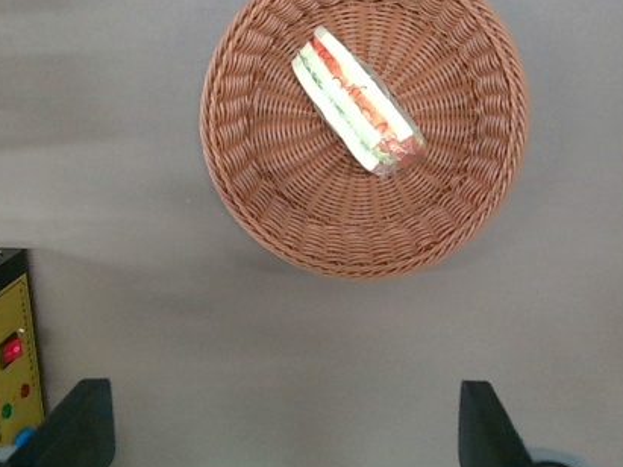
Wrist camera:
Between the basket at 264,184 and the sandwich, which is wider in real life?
basket
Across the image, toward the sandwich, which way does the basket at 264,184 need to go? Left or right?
right
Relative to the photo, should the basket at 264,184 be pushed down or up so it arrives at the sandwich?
up
